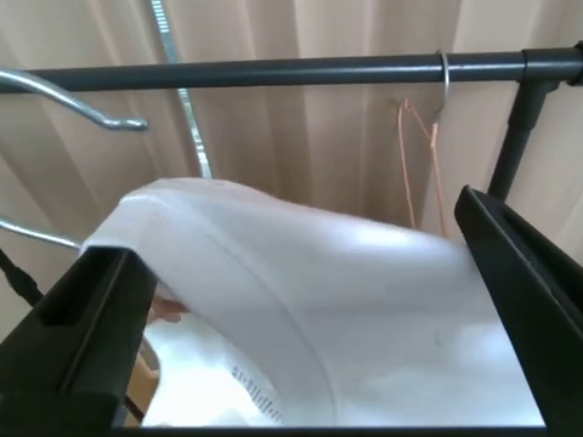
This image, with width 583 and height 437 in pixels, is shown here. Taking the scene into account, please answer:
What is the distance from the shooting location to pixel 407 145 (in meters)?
0.61

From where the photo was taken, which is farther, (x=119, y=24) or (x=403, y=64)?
(x=119, y=24)

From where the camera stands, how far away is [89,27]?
1.624 ft

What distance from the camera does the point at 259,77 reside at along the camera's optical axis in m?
0.35

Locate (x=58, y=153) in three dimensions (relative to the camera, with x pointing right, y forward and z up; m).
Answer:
(-0.394, 0.654, 0.110)

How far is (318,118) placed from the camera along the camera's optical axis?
1.936ft

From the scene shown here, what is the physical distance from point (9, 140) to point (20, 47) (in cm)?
17.4

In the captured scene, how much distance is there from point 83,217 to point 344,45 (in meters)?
0.58

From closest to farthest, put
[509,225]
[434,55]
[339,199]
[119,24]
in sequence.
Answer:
[509,225], [434,55], [119,24], [339,199]

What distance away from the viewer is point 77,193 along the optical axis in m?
0.72

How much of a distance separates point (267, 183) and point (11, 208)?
0.51 m

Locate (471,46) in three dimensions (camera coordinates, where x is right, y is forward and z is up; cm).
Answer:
(22.4, 48.8, 21.4)

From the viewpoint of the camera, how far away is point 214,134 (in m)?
0.62

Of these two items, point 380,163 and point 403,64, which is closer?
point 403,64

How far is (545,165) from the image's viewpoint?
1.983 ft

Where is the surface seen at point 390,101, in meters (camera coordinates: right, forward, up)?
(0.141, 0.559, 0.167)

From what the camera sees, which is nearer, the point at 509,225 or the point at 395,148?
the point at 509,225

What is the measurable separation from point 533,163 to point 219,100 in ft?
1.60

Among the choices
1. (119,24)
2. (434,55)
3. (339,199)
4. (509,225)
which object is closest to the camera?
(509,225)

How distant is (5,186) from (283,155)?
51.5cm

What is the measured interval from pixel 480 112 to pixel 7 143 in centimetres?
74.0

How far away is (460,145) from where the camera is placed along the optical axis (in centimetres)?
59.7

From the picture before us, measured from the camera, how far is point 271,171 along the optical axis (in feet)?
2.19
